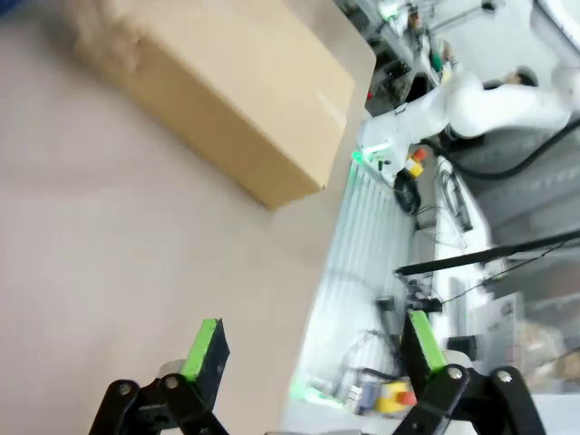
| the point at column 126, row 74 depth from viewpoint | 31.1 cm. |
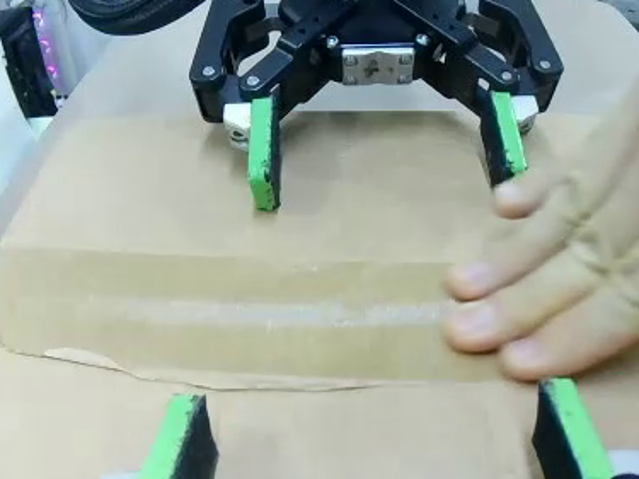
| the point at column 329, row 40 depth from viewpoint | 25.1 cm. |
